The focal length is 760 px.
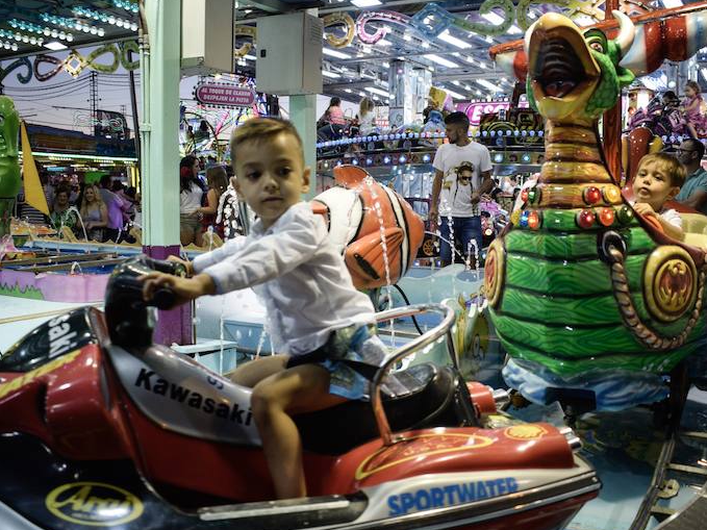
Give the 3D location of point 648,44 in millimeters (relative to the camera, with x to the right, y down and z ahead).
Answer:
(1542, -1155, 3961)

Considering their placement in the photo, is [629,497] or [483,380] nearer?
[629,497]

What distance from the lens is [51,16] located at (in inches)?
395

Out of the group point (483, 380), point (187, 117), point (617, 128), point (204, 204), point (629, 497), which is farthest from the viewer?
point (187, 117)

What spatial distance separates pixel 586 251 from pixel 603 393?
67cm

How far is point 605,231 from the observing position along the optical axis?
3402mm

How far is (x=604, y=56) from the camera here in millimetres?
3475

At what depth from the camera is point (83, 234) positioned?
1123 centimetres

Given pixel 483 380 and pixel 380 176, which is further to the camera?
pixel 380 176

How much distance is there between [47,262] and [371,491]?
18.4ft

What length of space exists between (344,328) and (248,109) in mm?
14475

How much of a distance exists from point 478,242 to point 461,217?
52 centimetres

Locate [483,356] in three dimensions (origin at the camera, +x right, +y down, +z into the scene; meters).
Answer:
(0.87, 0.61, 5.04)

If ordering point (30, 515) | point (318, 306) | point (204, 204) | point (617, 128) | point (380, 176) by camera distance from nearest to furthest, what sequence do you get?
point (30, 515) → point (318, 306) → point (617, 128) → point (204, 204) → point (380, 176)

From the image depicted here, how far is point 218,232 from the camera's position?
771cm

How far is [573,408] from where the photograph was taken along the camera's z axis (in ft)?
11.8

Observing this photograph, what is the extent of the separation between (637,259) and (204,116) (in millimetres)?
15456

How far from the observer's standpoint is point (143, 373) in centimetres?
174

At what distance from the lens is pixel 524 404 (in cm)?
392

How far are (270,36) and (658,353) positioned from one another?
3.91 metres

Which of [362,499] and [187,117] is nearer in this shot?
[362,499]

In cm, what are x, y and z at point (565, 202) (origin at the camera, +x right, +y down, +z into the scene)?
(98, -29, 349)

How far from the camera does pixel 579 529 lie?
297 cm
